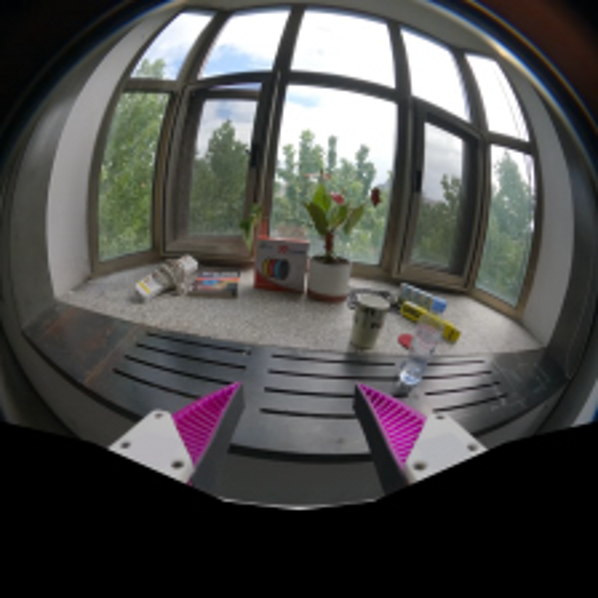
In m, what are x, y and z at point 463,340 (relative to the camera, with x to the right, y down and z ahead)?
(0.609, 0.157, 0.701)

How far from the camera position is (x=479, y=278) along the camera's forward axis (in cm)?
120.8

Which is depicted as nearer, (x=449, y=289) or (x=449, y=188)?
(x=449, y=188)

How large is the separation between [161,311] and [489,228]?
180.4 centimetres

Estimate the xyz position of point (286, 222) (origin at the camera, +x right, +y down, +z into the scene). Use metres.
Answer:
(-0.066, -0.400, 1.197)

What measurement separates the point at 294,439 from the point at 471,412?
0.417m

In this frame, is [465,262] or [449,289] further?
[449,289]

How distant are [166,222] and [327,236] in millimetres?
885

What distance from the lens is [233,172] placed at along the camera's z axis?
3.456 ft

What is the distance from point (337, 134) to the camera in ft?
3.276

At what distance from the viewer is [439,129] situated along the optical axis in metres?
0.910

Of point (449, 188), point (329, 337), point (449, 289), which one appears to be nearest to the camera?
point (329, 337)

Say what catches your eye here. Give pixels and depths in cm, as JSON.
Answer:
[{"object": "metal cup", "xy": [367, 321], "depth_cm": 58.8}, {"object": "pale windowsill", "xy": [161, 300], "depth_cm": 76.0}, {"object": "potted plant", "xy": [329, 246], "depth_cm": 89.7}, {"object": "dark slatted table", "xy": [268, 375], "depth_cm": 49.6}, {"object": "light cap", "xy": [409, 383], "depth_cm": 48.8}]

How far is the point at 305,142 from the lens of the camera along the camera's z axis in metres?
1.021

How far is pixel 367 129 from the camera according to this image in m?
0.978

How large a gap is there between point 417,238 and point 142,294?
4.516ft

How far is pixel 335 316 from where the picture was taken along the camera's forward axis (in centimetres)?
79.6

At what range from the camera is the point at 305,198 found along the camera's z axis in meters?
1.145
